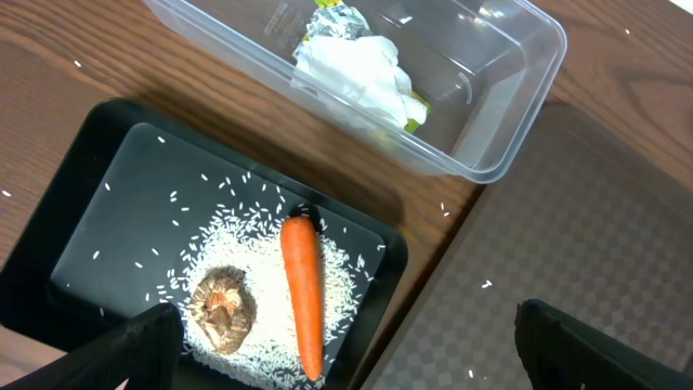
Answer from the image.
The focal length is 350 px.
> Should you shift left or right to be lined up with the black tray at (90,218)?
left
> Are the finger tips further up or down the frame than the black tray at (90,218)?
down
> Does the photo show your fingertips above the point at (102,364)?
yes
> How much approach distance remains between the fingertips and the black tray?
18.5 cm
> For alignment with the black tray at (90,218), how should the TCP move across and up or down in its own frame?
left by 21.8 cm, then down by 7.5 cm
